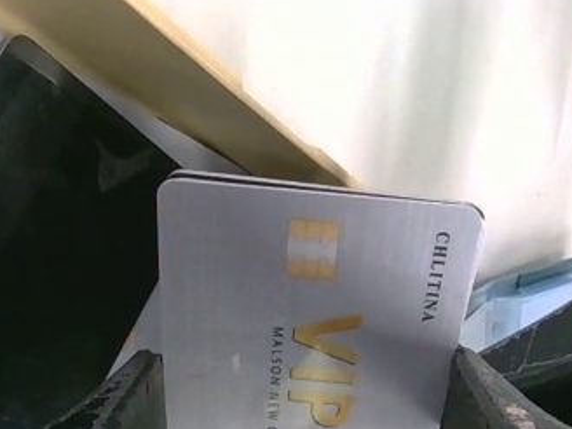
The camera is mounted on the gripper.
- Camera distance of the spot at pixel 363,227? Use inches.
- 5 inches.
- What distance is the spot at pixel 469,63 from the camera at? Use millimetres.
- 274 millimetres.
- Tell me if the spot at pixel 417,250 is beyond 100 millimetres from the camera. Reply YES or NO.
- YES.
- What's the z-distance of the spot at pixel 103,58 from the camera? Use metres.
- 0.15 metres.
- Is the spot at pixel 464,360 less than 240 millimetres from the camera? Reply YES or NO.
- YES.
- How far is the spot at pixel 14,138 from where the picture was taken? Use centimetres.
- 14 centimetres.
